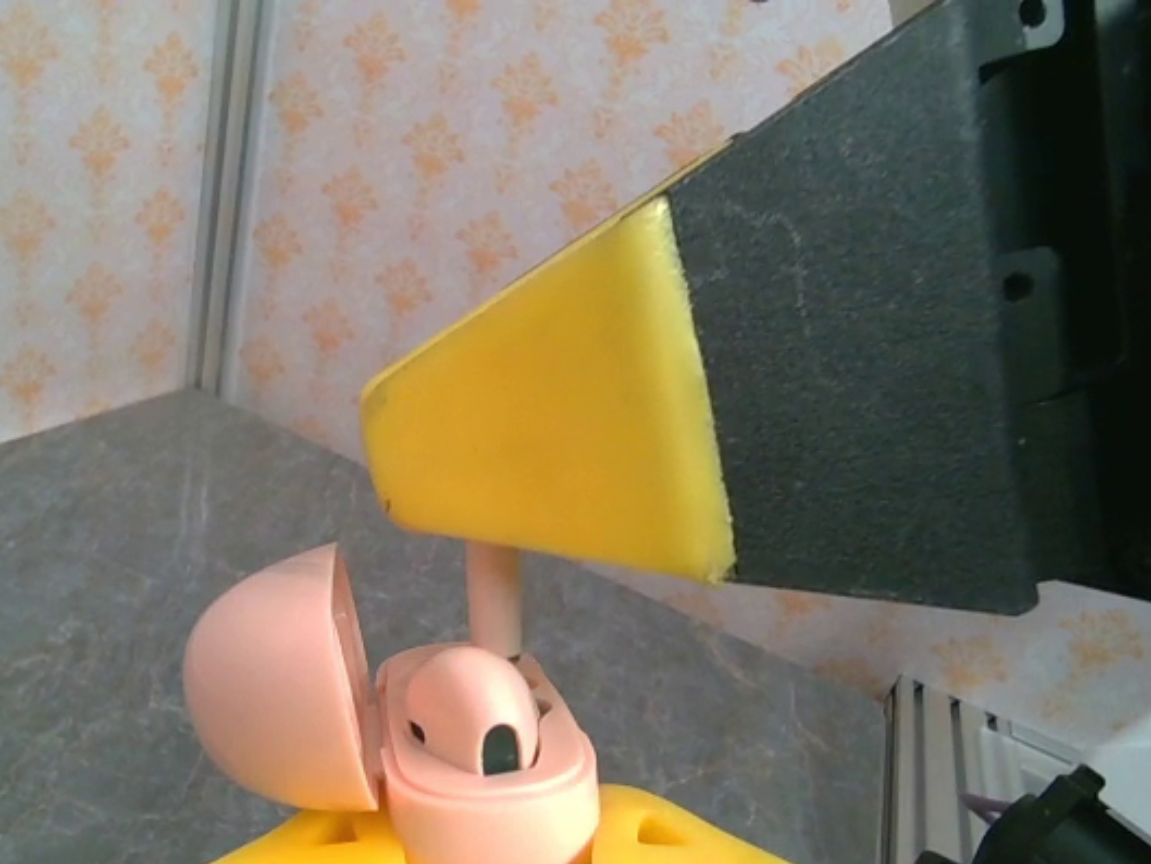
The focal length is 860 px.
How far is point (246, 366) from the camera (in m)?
0.892
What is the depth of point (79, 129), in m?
0.665
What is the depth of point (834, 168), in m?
0.074
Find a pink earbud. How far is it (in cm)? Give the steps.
Position in the image: (471, 712)
Opposite edges: (405, 710), (536, 710)
Size in pixels = 536 - 405 = 131 px
Physical size ≈ 1.2 cm
Distance from the camera = focal length * physical size / size in pixels = 860 * 1.2 / 131 = 7.9 cm
